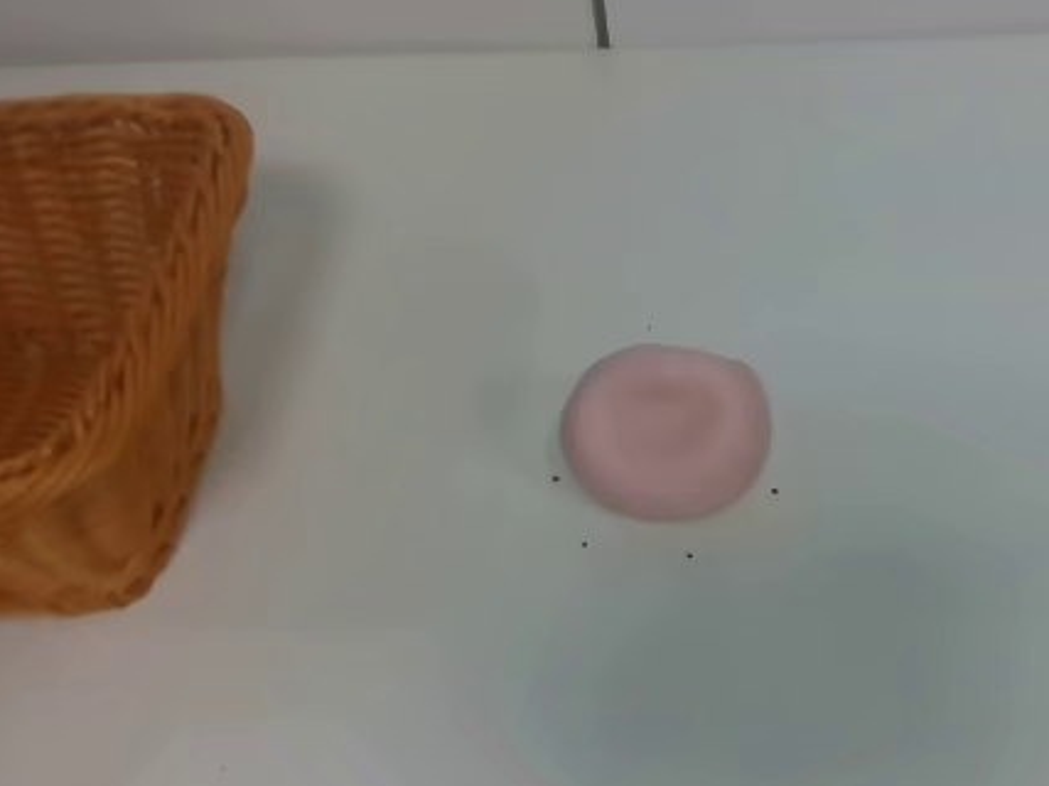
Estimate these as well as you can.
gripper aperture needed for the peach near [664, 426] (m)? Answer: 0.070 metres
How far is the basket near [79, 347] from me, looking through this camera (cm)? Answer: 55.6 centimetres
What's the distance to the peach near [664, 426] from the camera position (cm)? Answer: 49.3 centimetres
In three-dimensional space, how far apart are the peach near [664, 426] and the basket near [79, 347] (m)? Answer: 0.229 metres
